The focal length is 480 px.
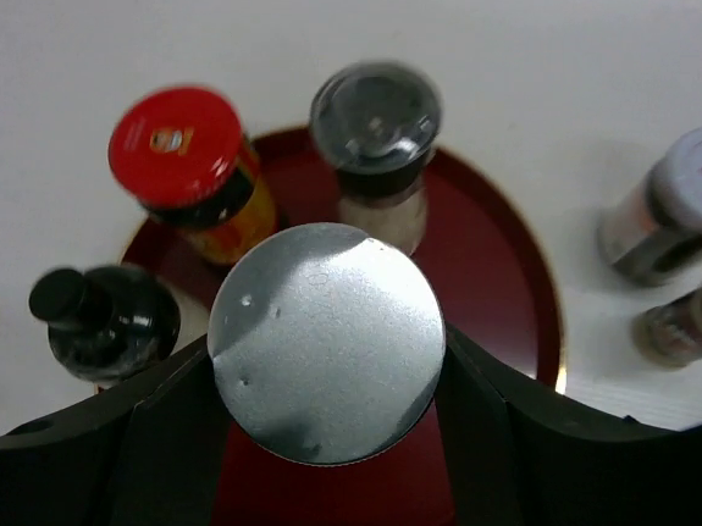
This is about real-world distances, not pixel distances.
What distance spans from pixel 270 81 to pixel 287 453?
1.199ft

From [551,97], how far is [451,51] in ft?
0.30

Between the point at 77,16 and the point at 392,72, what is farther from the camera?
the point at 77,16

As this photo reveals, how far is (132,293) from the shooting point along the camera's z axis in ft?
0.74

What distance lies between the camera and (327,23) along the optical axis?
0.43 meters

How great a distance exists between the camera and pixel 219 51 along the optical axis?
1.408 feet

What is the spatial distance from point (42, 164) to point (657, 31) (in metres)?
0.53

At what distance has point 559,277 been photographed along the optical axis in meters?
0.33

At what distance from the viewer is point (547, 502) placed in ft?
0.20

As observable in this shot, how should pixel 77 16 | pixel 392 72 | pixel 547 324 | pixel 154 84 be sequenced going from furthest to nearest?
pixel 77 16 > pixel 154 84 > pixel 547 324 > pixel 392 72

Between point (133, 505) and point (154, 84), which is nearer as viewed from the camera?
point (133, 505)

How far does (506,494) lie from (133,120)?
232 millimetres

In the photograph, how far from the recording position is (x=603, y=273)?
1.077 ft

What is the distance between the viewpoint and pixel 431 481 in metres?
0.29

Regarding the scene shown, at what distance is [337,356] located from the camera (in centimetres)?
11.6

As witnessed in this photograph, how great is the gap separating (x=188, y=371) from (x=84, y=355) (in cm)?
14.1

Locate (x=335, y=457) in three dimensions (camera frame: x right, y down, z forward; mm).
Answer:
(-4, 45, 111)

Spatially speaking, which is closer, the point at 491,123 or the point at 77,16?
the point at 491,123

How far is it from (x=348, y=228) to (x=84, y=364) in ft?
0.53

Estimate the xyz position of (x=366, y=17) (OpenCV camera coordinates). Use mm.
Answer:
(14, -219, 430)

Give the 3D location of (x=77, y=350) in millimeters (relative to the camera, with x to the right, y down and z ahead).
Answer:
(-123, 40, 214)

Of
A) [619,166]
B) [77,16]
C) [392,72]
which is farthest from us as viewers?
[77,16]

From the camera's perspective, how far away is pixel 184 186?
0.22 m
